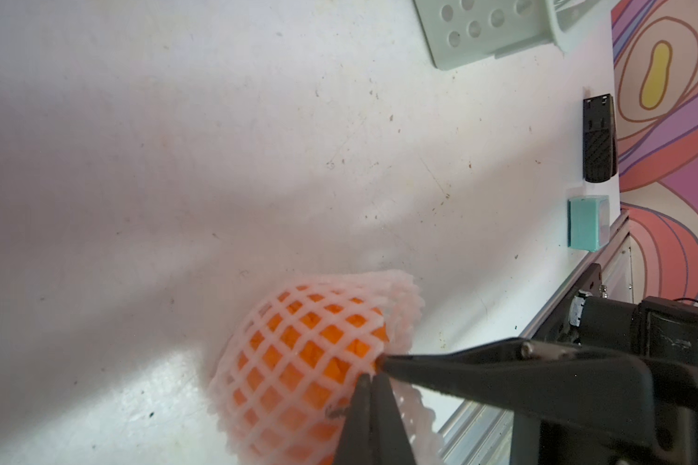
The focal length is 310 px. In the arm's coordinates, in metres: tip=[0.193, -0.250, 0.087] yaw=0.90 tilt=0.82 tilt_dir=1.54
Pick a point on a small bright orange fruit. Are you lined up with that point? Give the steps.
Small bright orange fruit: pixel (316, 360)
Where the gripper would land, going straight down: (346, 376)
Gap right in the picture ≈ -0.007 m
Gap up in the picture ≈ 0.004 m
Picture right, in the arm's axes = (cos(yaw), sin(yaw)) = (cos(0.90), sin(0.90)) = (0.622, 0.783)
Picture up, in the arm's axes = (-sin(yaw), cos(yaw)) = (-0.783, 0.622)
Move = gap right · picture right + gap up · picture up = -0.007 · (0.622, 0.783) + 0.004 · (-0.783, 0.622) = (-0.007, -0.003) m
Target = tip + move = (0.193, -0.250) + (-0.007, -0.003) = (0.186, -0.253) m
Distance to move = √((-0.007)² + (-0.003)²) = 0.008 m
Lined up (within 0.02 m)? 0.008 < 0.02, so yes
